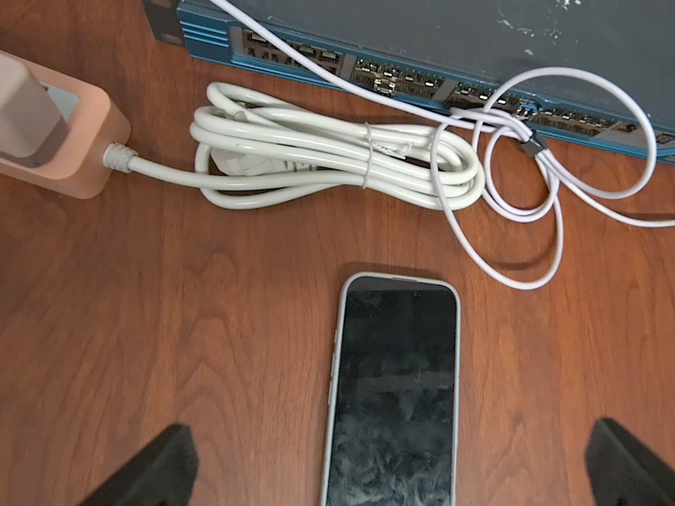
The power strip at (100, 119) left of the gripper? Yes
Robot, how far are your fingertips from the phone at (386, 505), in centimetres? About 15.4 cm from the phone at (386, 505).
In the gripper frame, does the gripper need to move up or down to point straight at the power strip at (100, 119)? Shift up.
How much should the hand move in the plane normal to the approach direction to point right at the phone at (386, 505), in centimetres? You'd move 0.4 cm left and 14.1 cm down.
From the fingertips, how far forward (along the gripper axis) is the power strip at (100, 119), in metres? 0.136 m forward.
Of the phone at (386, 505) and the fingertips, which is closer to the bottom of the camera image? The phone at (386, 505) is nearer the bottom of the camera image than the fingertips.
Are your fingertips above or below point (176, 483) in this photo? In the photo, the fingertips are above point (176, 483).
